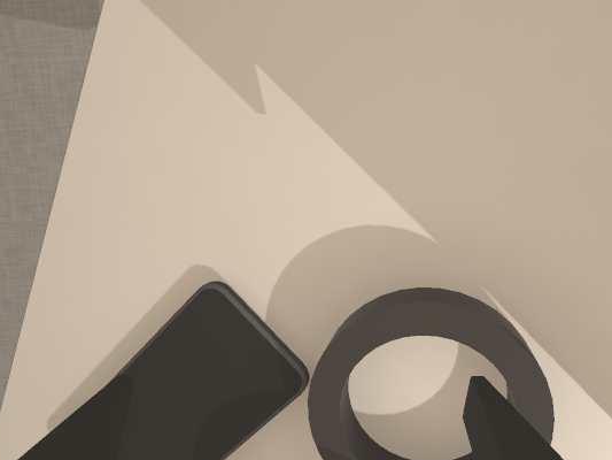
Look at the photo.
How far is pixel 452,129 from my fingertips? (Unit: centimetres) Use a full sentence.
The distance from the fingertips to pixel 452,129 is 12.7 centimetres.
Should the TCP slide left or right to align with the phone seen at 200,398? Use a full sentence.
The phone seen at 200,398 is positioned to the gripper's left.
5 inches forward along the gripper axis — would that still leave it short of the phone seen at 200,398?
no
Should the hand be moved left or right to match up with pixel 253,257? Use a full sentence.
Relative to the gripper, pixel 253,257 is on the left.
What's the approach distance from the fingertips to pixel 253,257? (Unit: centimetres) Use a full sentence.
The forward offset of pixel 253,257 from the gripper's fingertips along the gripper's pointing direction is 9.8 centimetres.
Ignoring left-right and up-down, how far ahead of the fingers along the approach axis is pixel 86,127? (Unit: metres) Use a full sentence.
Along the tool axis, pixel 86,127 sits beyond the tool tip by 0.132 metres.
